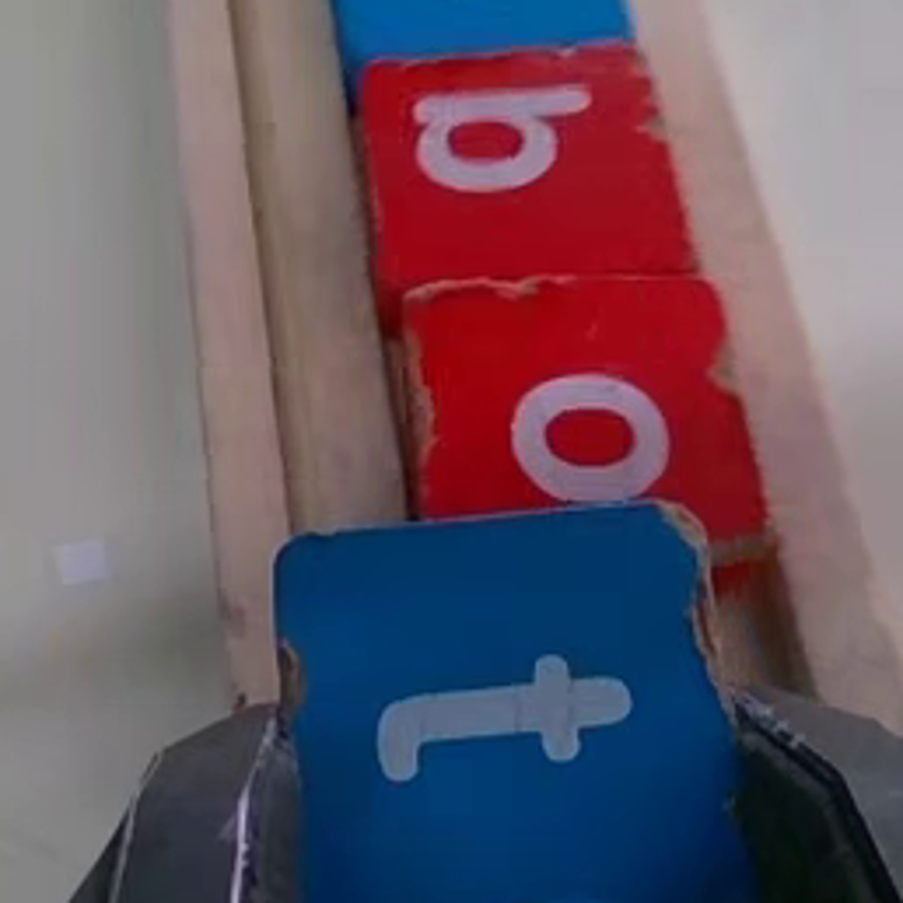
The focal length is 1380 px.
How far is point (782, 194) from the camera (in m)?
0.156
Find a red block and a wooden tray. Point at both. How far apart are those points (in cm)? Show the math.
Red block: at (519, 166), depth ≈ 14.4 cm
Wooden tray: at (295, 376), depth ≈ 14.1 cm
Gap across the image ≈ 3.3 cm
Depth gap = 14.4 − 14.1 = 0.3 cm
Distance = √(gap across the image² + depth gap²) = √(3.3² + 0.3²) = 3.3 cm
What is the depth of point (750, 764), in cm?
9.0
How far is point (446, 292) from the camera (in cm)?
13.7
